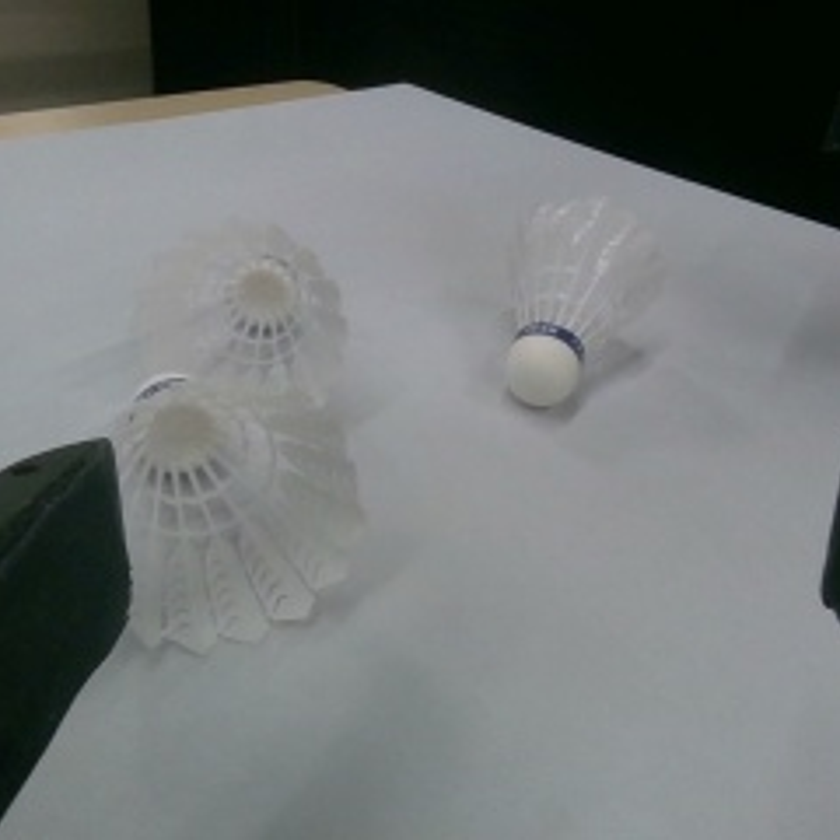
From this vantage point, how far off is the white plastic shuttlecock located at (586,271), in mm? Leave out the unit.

276

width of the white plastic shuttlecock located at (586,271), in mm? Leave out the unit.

48

